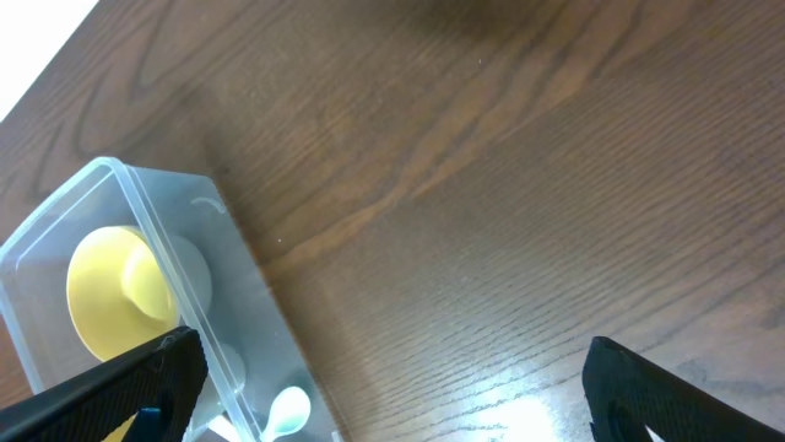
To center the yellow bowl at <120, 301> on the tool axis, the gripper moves 0.241 meters to the left and 0.141 meters down.
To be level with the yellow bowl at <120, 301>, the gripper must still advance 0.216 meters.
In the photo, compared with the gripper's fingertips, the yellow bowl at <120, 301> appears higher.
